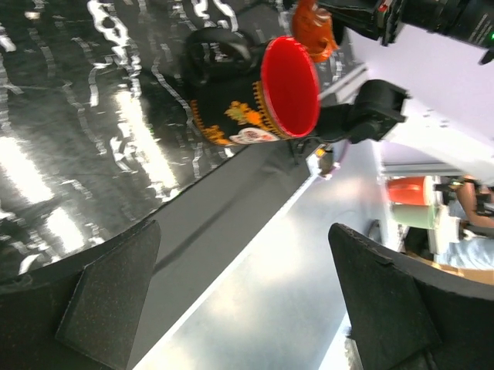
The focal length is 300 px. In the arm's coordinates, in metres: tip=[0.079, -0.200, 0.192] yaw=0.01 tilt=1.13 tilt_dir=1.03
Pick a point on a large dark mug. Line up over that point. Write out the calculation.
Large dark mug: pixel (255, 95)
Spot straight below the gripper: (94, 208)
Error right in the picture ≈ 0.107 m
Error up in the picture ≈ 0.109 m
Picture right, in the arm's axes = (cos(yaw), sin(yaw)) = (cos(0.01), sin(0.01)) = (1.000, 0.010)
Picture up, in the arm's axes = (-sin(yaw), cos(yaw)) = (-0.010, 1.000)
Move = error right × picture right + error up × picture up = 0.107 × (1.000, 0.010) + 0.109 × (-0.010, 1.000) = (0.106, 0.110) m
New position = tip + move = (0.079, -0.200) + (0.106, 0.110) = (0.185, -0.090) m
Length of the move = √(0.106² + 0.110²) = 0.153 m
Lined up already (within 0.02 m)? 0.153 ≥ 0.02, so no
